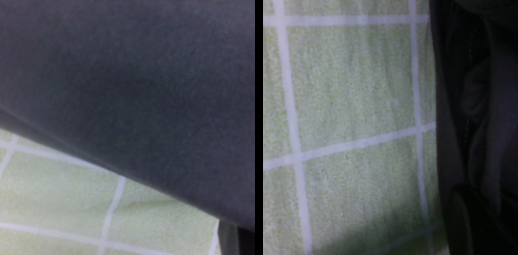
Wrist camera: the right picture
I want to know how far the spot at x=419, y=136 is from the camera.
Seen from the camera, the spot at x=419, y=136 lies at a depth of 0.118m.
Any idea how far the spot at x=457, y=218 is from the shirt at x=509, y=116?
As the crow flies, the spot at x=457, y=218 to the shirt at x=509, y=116 is 0.046m.
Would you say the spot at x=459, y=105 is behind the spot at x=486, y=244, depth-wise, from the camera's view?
yep
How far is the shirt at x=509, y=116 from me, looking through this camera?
The camera's distance to the shirt at x=509, y=116 comes out to 0.130m.
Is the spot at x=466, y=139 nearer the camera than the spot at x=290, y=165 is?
nope
